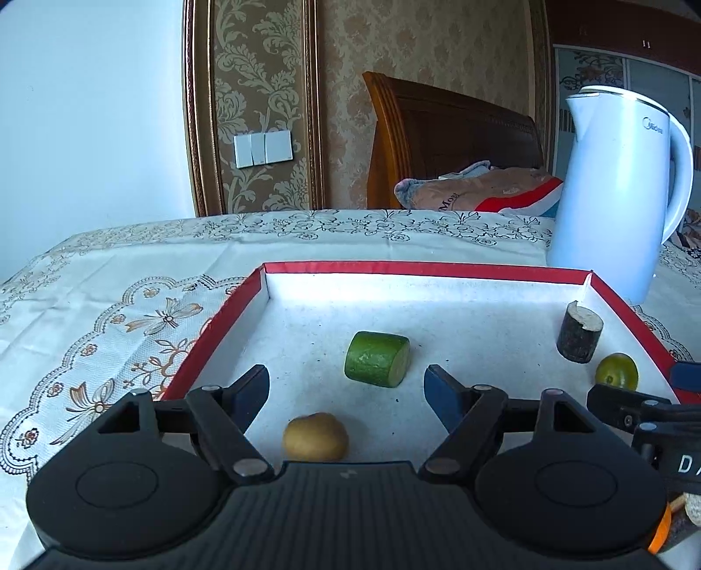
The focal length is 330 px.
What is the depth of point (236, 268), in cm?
35.8
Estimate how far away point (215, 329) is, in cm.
20.6
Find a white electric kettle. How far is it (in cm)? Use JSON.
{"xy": [617, 192], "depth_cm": 24.1}
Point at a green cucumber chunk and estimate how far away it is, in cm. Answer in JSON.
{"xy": [377, 358], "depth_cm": 18.4}
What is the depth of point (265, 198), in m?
0.901
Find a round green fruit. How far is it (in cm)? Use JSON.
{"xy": [617, 371], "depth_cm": 15.2}
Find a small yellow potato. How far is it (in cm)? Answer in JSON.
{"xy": [315, 437], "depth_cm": 14.2}
